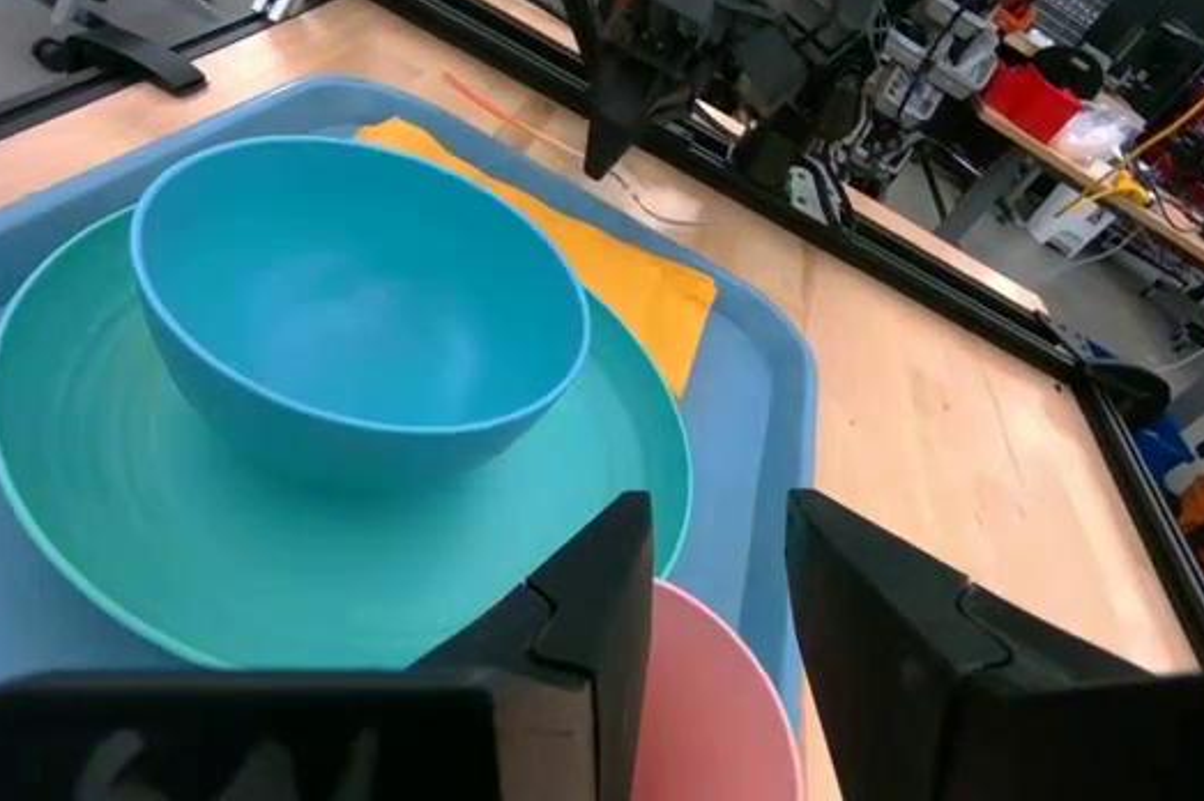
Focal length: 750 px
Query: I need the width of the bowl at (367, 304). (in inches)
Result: 5.5 inches
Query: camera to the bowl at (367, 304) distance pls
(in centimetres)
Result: 30.9 centimetres
